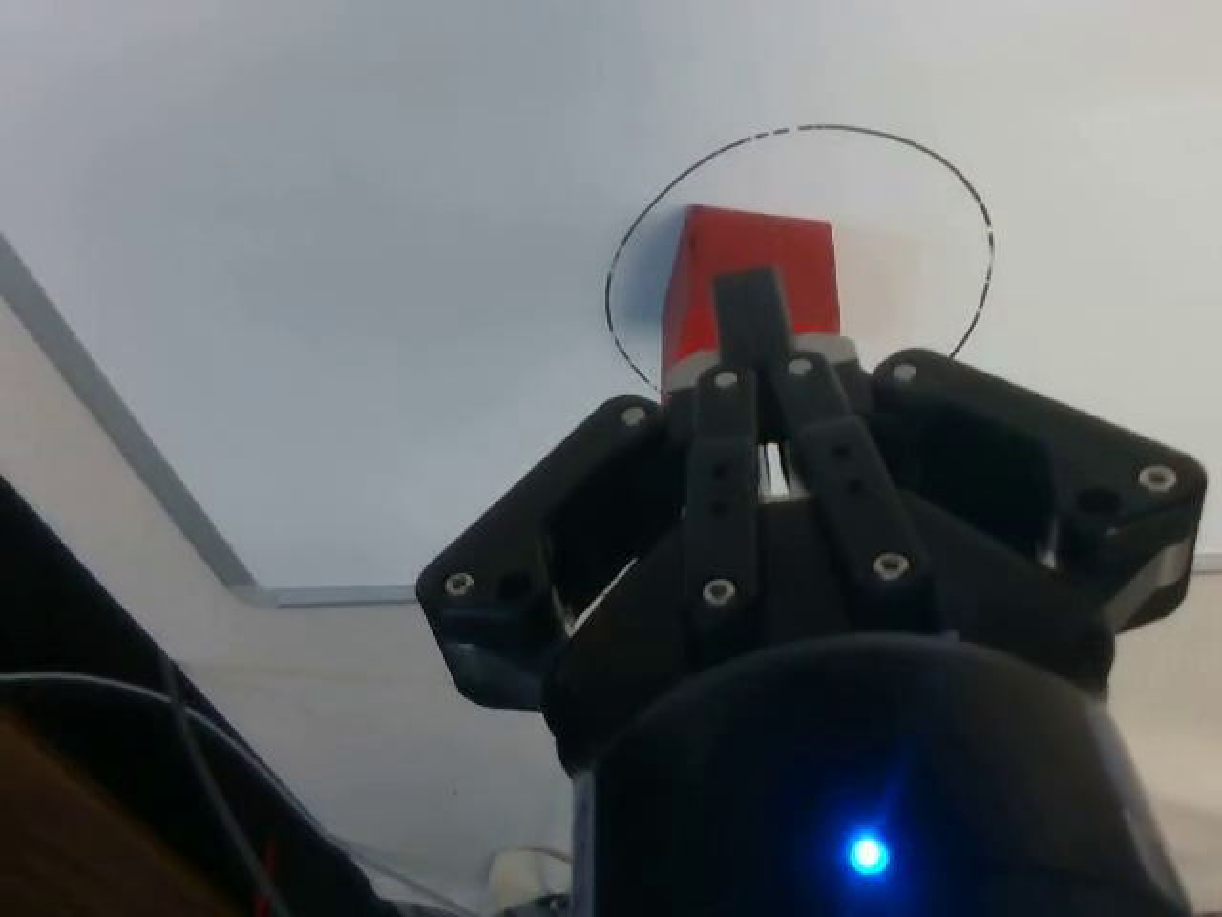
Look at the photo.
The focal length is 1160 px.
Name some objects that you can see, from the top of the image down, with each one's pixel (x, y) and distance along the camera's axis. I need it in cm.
- red block: [715, 241]; 37.7 cm
- whiteboard: [338, 270]; 42.3 cm

